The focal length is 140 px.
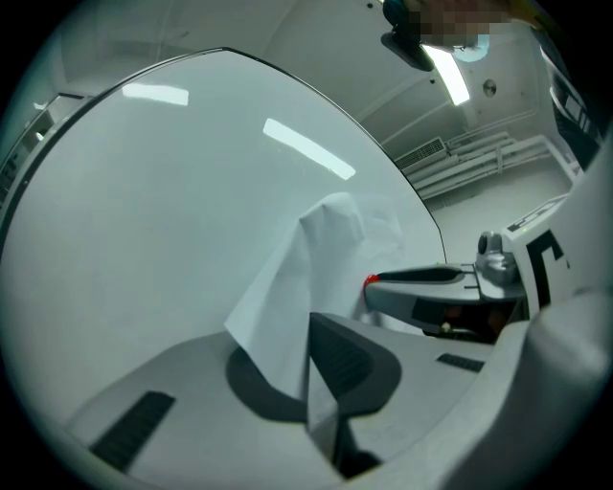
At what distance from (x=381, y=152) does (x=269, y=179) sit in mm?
417

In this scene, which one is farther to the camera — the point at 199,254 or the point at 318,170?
the point at 318,170

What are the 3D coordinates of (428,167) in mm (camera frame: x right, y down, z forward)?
(1564, -997, 1413)

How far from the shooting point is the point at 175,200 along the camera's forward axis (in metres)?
0.072

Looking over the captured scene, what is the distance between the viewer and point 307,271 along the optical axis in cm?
12.7

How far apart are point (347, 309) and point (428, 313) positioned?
70mm

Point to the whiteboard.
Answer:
(144, 210)

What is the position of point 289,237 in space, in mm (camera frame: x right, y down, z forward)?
(-16, -5, 125)

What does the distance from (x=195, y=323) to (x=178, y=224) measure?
60mm

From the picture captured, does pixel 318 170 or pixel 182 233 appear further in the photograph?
pixel 318 170

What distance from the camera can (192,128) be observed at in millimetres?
85

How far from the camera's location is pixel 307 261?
129mm

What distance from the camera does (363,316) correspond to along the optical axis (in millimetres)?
138

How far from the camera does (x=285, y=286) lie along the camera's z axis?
0.115 meters

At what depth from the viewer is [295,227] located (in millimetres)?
129

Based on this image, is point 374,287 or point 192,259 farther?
point 374,287

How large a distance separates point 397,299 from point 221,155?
7.38 inches

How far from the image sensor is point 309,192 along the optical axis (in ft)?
0.457
